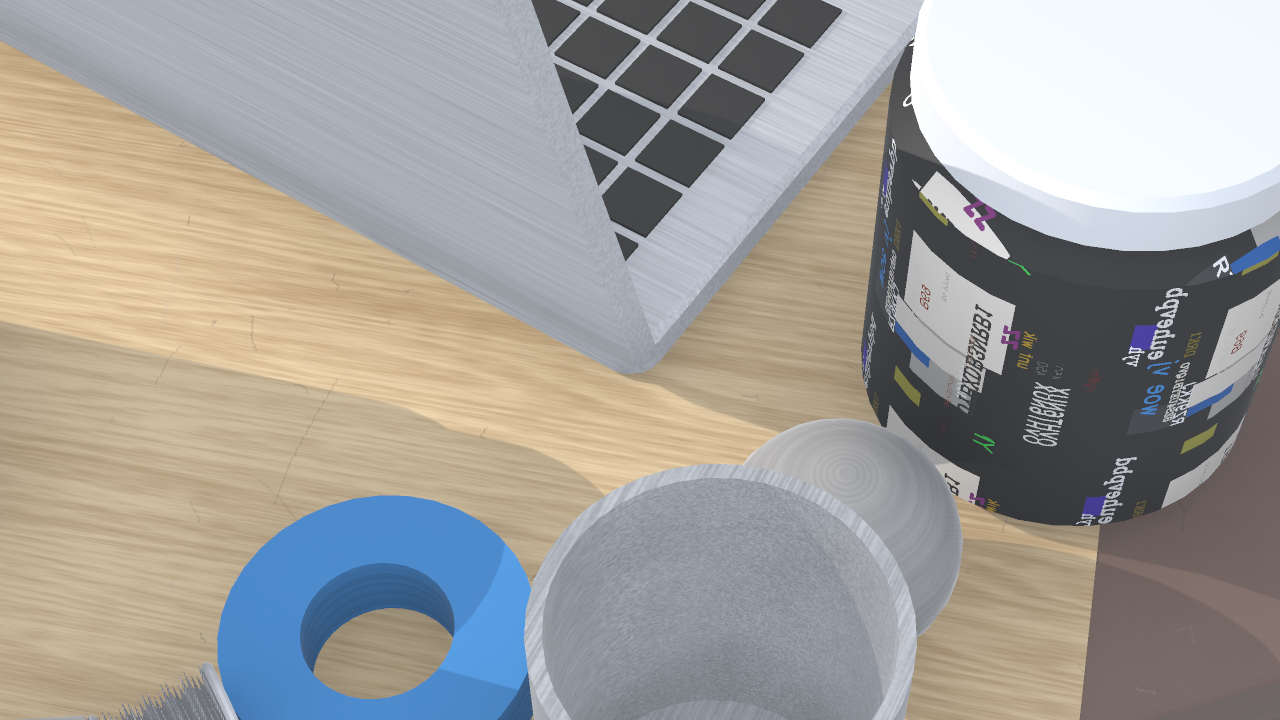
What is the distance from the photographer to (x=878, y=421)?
0.485 meters

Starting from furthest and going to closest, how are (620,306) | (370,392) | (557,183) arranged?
1. (370,392)
2. (620,306)
3. (557,183)

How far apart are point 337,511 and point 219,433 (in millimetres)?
51

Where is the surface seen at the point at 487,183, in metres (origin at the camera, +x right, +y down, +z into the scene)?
(-0.031, -0.036, 0.430)

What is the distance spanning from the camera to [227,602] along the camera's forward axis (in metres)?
0.437

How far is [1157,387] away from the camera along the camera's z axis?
420mm

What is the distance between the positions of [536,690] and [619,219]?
0.183 m

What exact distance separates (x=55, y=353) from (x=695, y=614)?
18.3 cm

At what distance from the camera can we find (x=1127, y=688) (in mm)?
443

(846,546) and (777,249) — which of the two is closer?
(846,546)

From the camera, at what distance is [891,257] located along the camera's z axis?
0.436 m

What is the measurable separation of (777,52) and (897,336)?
0.390 ft

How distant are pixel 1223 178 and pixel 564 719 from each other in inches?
6.13

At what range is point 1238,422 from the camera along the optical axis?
459 millimetres

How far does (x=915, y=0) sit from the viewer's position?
55.0 centimetres

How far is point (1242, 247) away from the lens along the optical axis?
1.297 ft

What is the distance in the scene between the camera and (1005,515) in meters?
0.462

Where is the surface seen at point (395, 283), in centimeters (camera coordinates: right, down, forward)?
(-6.0, -1.9, 51.2)

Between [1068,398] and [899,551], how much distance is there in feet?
0.156

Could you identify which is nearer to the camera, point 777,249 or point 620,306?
point 620,306

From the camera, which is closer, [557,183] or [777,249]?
[557,183]

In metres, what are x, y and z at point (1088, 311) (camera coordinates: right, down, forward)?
(0.086, -0.009, 0.400)

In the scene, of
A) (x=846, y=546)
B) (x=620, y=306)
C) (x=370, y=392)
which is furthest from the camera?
(x=370, y=392)
